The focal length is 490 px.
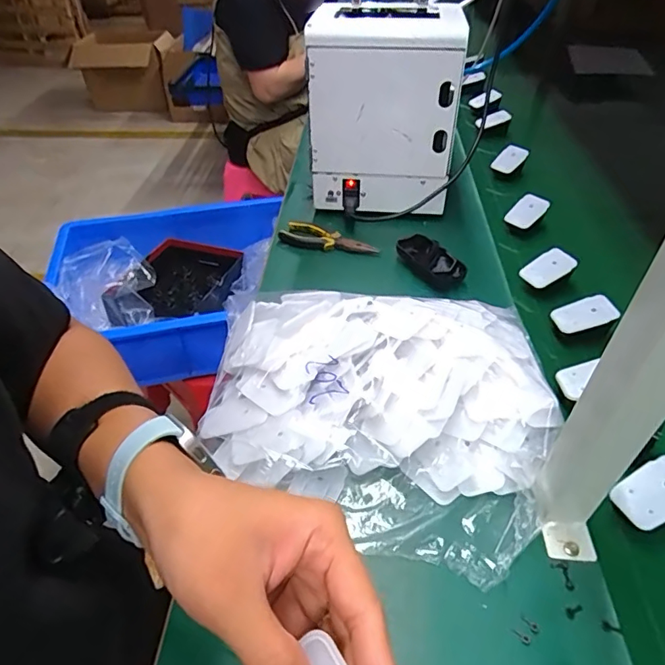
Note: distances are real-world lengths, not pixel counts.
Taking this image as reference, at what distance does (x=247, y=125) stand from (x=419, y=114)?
0.922 m

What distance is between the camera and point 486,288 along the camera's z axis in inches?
26.47

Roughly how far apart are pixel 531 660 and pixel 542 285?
1.494 ft

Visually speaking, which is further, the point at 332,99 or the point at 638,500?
the point at 332,99

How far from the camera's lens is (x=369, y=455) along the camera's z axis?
1.394 feet

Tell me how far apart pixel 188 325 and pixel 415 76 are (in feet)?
1.708

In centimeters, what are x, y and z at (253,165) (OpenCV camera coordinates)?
(-24.0, -50.5, 148.0)

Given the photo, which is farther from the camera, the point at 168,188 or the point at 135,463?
the point at 168,188

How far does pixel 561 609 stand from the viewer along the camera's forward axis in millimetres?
382

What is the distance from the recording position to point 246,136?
1.470m

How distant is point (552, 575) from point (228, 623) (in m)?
0.316

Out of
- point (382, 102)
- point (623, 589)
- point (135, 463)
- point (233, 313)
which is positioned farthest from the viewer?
point (382, 102)

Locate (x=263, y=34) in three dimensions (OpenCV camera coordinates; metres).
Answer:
(-0.180, -0.778, 1.278)

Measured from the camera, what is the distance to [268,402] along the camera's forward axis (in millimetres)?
478

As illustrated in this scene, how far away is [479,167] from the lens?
951mm

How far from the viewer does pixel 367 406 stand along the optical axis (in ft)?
1.475

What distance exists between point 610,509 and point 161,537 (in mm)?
394

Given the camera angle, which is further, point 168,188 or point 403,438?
point 168,188

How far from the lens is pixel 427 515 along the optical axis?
43.7 centimetres

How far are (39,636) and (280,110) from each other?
1.341 meters

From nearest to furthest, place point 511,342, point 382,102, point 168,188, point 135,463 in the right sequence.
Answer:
point 135,463 < point 511,342 < point 382,102 < point 168,188

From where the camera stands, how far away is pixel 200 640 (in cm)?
36.5

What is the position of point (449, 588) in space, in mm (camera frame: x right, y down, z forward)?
(94, 206, 394)
